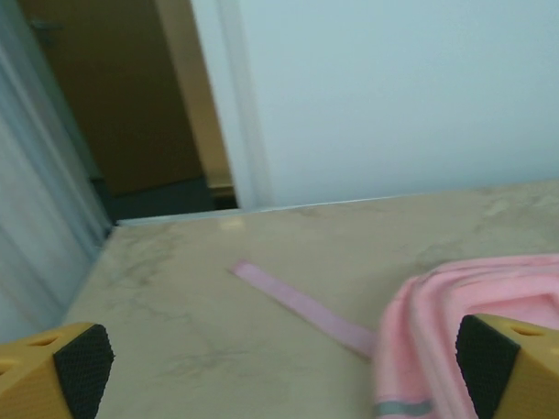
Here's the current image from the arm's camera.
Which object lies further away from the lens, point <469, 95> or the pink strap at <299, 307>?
point <469, 95>
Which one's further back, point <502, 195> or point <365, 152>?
point <365, 152>
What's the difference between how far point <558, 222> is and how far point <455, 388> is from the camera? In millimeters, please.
202
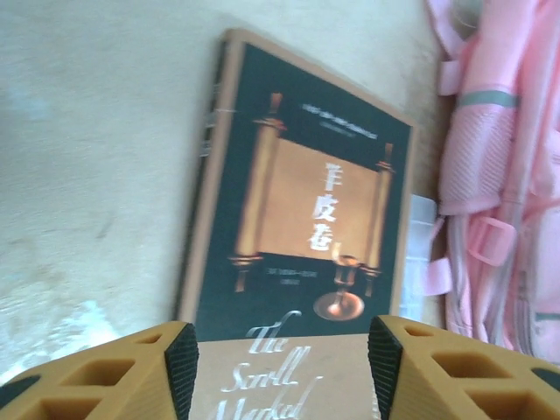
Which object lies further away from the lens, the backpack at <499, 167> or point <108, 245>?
backpack at <499, 167>
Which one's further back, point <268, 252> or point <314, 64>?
point <314, 64>
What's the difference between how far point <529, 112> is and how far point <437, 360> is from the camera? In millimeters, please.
164
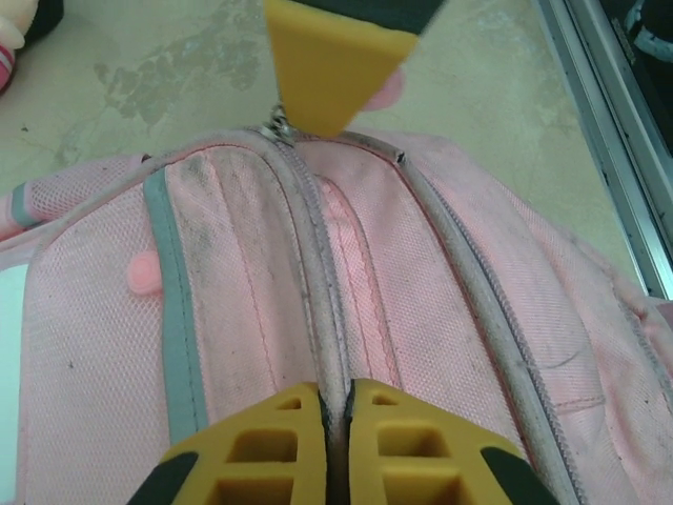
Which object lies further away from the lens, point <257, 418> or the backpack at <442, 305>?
backpack at <442, 305>
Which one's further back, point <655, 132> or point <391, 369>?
point <655, 132>
